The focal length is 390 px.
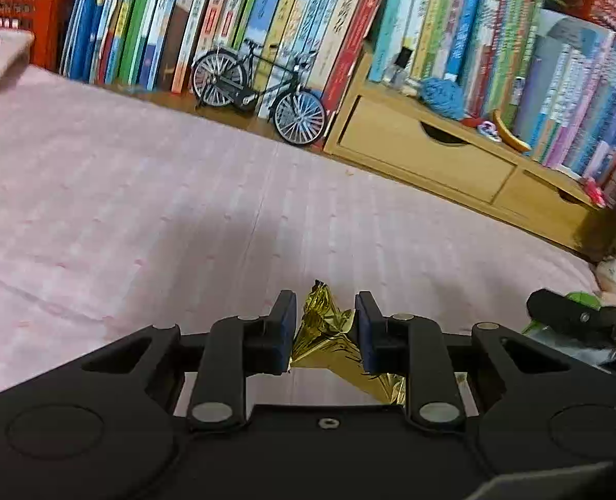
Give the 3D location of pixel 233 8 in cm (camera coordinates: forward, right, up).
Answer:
(38.3, -9.1, 27.9)

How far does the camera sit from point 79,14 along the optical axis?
0.340m

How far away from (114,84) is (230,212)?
10.69 inches

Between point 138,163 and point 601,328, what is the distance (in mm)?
354

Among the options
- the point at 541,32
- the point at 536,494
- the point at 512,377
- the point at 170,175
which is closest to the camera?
the point at 536,494

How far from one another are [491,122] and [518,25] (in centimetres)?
14.5

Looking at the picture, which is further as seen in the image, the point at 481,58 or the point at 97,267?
the point at 481,58

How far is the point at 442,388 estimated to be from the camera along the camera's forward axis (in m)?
0.068

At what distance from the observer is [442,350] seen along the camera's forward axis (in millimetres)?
82

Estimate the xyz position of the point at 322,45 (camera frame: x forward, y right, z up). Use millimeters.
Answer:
(403, 15, 236)

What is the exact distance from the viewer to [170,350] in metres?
0.086

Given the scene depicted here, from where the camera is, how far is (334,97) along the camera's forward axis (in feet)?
1.398

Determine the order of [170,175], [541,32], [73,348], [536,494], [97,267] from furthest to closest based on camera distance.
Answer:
[541,32]
[170,175]
[97,267]
[73,348]
[536,494]

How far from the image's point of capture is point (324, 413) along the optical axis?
64mm

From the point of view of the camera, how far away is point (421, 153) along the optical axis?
0.462 meters

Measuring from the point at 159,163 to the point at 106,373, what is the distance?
28.6cm

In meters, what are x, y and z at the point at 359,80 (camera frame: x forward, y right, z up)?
(0.413, 0.059, 0.195)

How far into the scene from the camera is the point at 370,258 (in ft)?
1.082

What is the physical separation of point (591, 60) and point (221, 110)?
19.79 inches

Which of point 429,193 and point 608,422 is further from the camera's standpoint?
point 429,193

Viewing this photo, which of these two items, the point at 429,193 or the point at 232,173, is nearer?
the point at 232,173

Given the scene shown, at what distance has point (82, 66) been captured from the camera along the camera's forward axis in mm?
384

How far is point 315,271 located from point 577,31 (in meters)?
0.471
